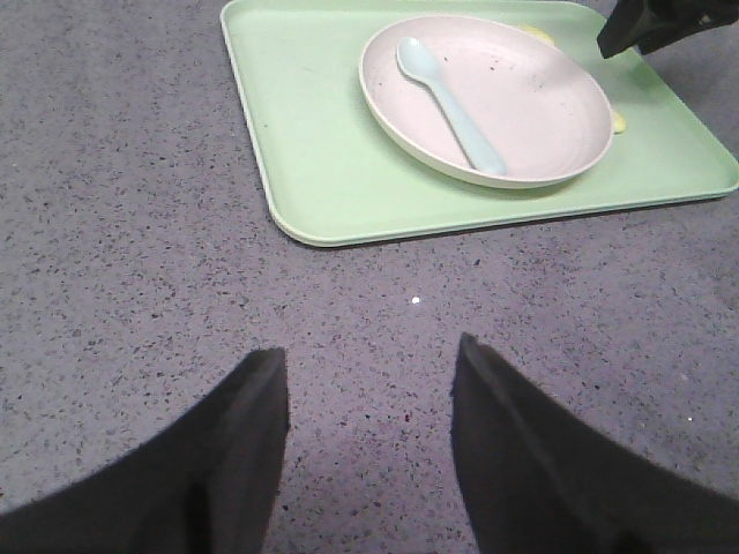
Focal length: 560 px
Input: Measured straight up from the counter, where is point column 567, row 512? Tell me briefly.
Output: Measured up from the counter, point column 567, row 512 is at 21 cm.
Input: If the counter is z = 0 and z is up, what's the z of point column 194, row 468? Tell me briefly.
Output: Relative to the counter, the height of point column 194, row 468 is 20 cm.
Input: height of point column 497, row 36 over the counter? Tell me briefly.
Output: Point column 497, row 36 is 2 cm above the counter.
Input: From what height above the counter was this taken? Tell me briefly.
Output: The lens's height over the counter is 27 cm.
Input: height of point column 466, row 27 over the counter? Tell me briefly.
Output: Measured up from the counter, point column 466, row 27 is at 2 cm.
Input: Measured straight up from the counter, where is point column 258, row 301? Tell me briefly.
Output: Point column 258, row 301 is 0 cm above the counter.
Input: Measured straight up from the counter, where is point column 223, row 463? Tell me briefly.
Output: Relative to the counter, the height of point column 223, row 463 is 19 cm.
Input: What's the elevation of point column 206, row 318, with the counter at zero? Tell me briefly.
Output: Relative to the counter, the height of point column 206, row 318 is 0 cm.
